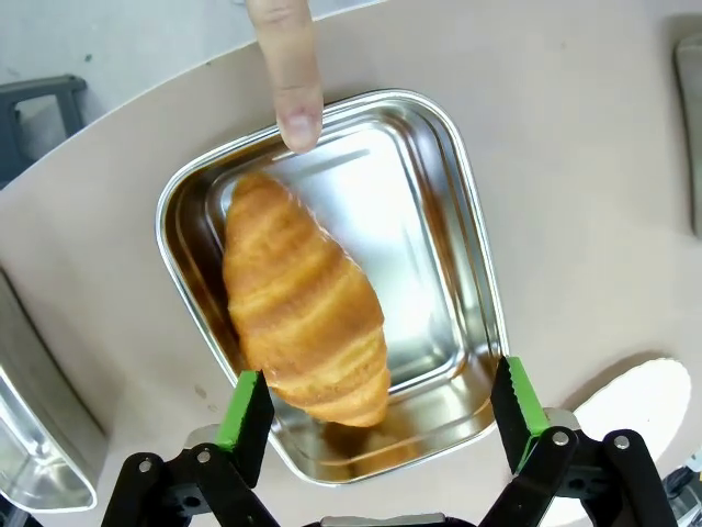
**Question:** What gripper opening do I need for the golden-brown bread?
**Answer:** 6.3 cm

